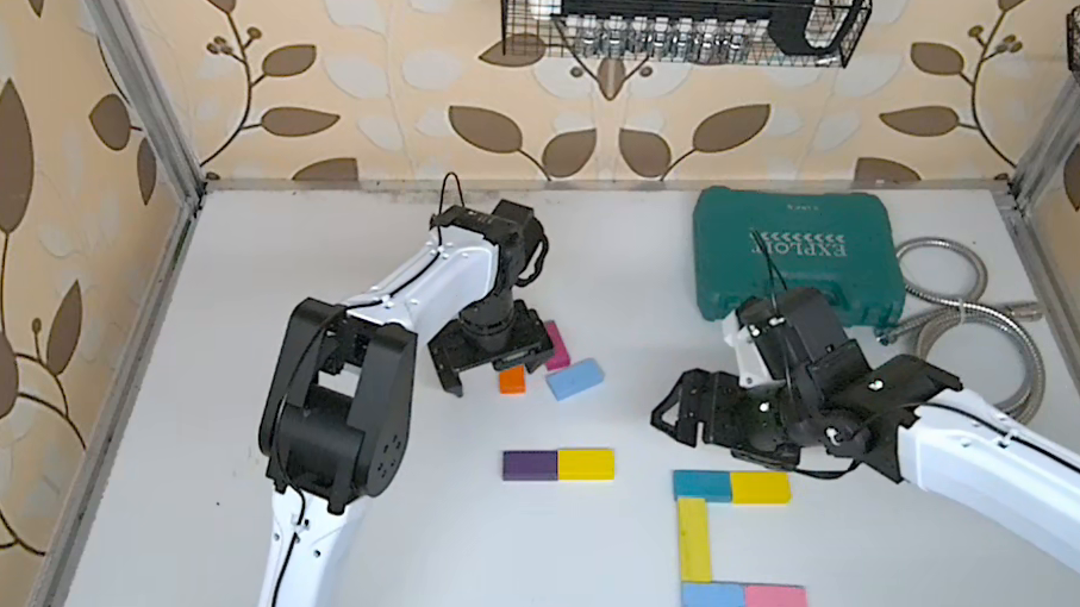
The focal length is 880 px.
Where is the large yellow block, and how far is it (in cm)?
(590, 463), 94.9 cm
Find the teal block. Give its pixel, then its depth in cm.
(685, 486), 93.1 cm
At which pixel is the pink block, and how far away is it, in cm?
(765, 601), 85.2 cm
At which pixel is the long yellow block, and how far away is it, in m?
(695, 513), 0.919 m
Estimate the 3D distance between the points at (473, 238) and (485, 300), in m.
0.058
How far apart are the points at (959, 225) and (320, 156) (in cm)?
88.6
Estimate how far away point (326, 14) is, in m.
1.067
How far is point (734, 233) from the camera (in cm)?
113.6
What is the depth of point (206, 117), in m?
1.193
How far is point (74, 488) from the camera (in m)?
0.997
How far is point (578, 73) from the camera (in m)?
1.131
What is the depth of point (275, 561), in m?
0.637
